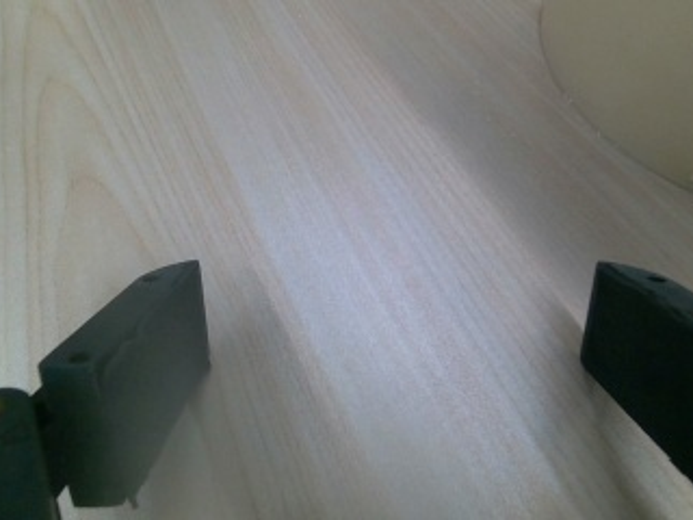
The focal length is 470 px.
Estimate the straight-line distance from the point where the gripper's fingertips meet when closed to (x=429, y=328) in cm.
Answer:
1.4

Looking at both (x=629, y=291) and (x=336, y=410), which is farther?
(x=336, y=410)

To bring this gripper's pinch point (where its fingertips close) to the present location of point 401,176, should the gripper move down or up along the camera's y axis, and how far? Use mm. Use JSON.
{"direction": "up", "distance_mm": 28}

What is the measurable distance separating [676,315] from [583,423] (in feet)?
0.121

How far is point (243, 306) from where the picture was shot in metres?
0.108

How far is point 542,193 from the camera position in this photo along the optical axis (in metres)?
0.122

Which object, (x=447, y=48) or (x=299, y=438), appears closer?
(x=299, y=438)

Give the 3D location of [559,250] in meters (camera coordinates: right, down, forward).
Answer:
(0.052, -0.002, 0.114)

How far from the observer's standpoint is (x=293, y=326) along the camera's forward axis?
0.106 meters

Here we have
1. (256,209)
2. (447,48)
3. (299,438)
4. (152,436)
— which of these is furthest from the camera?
(447,48)

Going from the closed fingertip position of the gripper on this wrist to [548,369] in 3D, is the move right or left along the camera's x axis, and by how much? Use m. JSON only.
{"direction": "right", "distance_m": 0.033}

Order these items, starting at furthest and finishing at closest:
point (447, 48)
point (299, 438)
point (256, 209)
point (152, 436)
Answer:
point (447, 48), point (256, 209), point (299, 438), point (152, 436)

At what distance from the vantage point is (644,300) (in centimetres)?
7.3

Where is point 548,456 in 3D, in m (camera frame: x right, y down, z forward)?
(0.040, 0.039, 0.092)

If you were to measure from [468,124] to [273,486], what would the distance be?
0.105 m

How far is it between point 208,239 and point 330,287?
0.108 feet

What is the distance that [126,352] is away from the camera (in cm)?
6.2

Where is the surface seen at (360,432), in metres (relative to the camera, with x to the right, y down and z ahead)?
(0.003, 0.035, 0.095)

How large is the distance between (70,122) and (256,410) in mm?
102

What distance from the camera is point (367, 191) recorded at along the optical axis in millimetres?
123

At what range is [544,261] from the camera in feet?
0.369

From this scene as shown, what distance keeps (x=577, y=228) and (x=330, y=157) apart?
6.6 centimetres

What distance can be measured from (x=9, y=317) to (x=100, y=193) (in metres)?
0.037

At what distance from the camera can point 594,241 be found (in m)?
0.115

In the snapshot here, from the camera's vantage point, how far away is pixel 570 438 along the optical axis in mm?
93

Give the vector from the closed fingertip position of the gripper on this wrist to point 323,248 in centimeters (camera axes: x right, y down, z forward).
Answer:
(-1.6, -0.9, 0.3)

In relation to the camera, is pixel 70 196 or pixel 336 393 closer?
pixel 336 393
